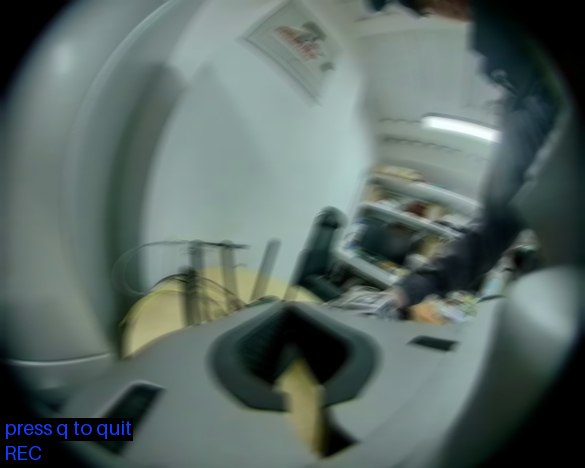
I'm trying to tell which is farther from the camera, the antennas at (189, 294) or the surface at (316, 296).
the surface at (316, 296)
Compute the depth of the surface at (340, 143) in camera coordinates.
about 82.8cm
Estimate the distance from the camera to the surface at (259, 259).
about 71.9cm
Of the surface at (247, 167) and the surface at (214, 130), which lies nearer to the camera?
the surface at (214, 130)
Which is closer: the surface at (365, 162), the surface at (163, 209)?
the surface at (163, 209)
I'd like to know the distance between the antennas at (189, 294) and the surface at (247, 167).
about 49.2cm
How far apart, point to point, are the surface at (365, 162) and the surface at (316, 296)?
about 196.7cm
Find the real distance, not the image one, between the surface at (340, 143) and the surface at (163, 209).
about 105.2cm
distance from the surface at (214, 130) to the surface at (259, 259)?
about 60.9cm
